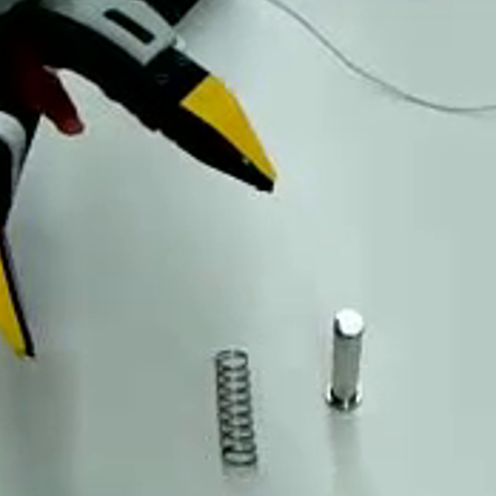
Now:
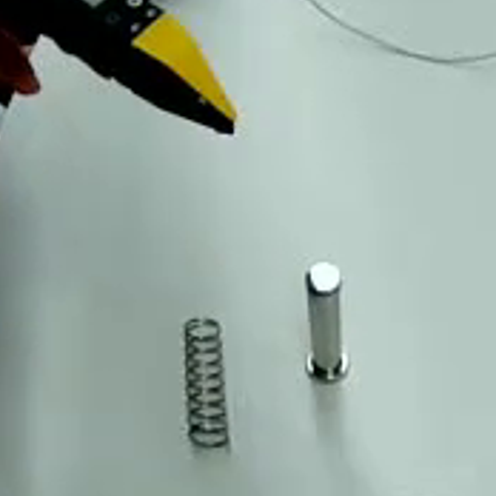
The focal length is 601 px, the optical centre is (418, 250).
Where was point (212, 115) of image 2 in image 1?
[254, 174]
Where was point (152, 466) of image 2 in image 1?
[189, 483]
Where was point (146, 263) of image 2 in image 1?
[179, 297]
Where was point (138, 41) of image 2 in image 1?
[186, 101]
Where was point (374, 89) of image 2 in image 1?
[388, 137]
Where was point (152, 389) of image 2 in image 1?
[188, 413]
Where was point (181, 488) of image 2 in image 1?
out of view
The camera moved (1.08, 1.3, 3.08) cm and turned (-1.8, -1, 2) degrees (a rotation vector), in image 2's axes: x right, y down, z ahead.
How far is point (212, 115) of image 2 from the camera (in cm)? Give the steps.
Same point in image 1: (254, 174)
Lens distortion: too large to triangulate
Estimated depth ≈ 18.6 cm
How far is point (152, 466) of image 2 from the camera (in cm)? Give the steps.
Same point in image 1: (189, 483)
Lens distortion: too large to triangulate
Estimated depth ≈ 19.8 cm
